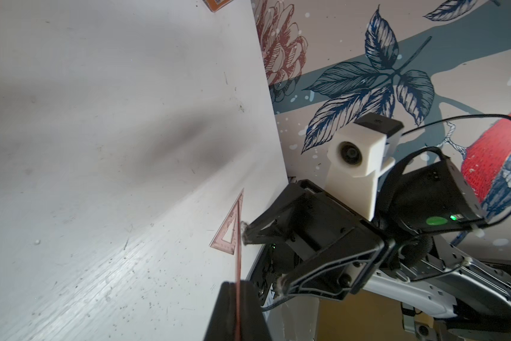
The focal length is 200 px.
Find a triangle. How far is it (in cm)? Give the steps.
Location: (224, 241)
Endpoints: (221, 250), (243, 188)
Size in the image = √((243 - 221)² + (250 - 188)²) = 66 px
True size ≈ 12.1 cm
Distance = focal length × true size / size in the image = 200 × 12.1 / 66 = 36.7 cm
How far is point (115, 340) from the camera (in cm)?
18.4
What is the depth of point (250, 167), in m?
0.43
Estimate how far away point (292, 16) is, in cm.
54.6
